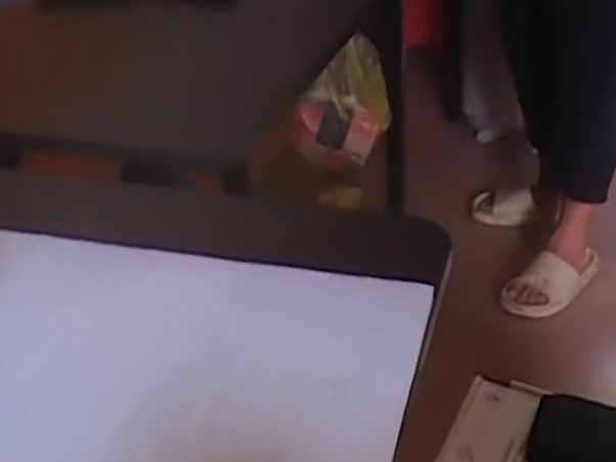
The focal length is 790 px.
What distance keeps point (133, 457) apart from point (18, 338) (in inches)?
4.54

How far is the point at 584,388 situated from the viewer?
1.98m

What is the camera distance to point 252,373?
39.8 cm

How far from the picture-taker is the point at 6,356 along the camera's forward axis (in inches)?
16.56

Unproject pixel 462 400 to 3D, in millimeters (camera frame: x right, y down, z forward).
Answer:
(152, 168, 770)

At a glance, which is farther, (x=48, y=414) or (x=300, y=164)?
(x=300, y=164)

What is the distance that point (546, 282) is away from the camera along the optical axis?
61.05 inches

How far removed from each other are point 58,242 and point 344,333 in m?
0.20

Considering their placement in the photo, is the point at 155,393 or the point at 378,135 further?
the point at 378,135

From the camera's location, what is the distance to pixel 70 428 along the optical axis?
1.234 feet

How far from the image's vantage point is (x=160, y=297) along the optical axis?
45.5 centimetres

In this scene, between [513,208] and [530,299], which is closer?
[530,299]

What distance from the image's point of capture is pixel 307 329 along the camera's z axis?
422 mm

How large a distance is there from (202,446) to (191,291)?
0.12 metres

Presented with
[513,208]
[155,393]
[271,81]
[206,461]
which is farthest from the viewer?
[513,208]

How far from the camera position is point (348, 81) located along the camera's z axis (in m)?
1.25

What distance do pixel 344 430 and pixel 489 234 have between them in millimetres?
1498

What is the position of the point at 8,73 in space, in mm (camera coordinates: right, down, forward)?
(-276, -146, 741)

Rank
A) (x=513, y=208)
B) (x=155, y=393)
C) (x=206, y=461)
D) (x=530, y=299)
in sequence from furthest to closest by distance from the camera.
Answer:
(x=513, y=208) → (x=530, y=299) → (x=155, y=393) → (x=206, y=461)

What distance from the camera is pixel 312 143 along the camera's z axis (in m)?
1.30

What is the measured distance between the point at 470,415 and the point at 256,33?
63.6 centimetres

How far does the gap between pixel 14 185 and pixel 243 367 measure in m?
0.31

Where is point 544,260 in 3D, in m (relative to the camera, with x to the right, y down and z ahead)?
(0.474, 0.059, 1.555)
